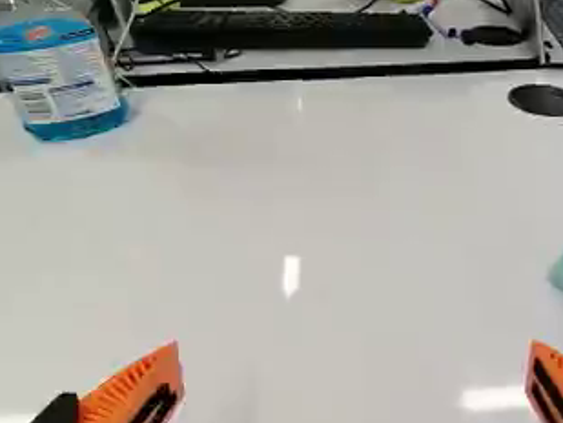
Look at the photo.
In this picture, how far from the camera is the keyboard at <277, 30>?
1. 320 mm
2. 688 mm
3. 469 mm

2.

How far does the camera sit from the spray bottle at <40, 10>?
1. 109 mm
2. 53 mm
3. 457 mm
4. 223 mm

3.

How far away from the viewer does the white table at <296, 354> sit?
1. 274 mm
2. 146 mm
3. 516 mm
4. 78 mm

1.

What's the camera's distance to the surface at <245, 232>?
1. 378 mm
2. 218 mm

1.

Depth reading at the surface at <361, 163>?
1. 159 mm
2. 95 mm
3. 268 mm
4. 451 mm

4.

Is the gap between the camera and the surface at <543, 257> smaller than 240 mm?
1. No
2. Yes

1.

Less than 200 mm between the lens and the surface at <221, 303>?
1. No
2. Yes

1.

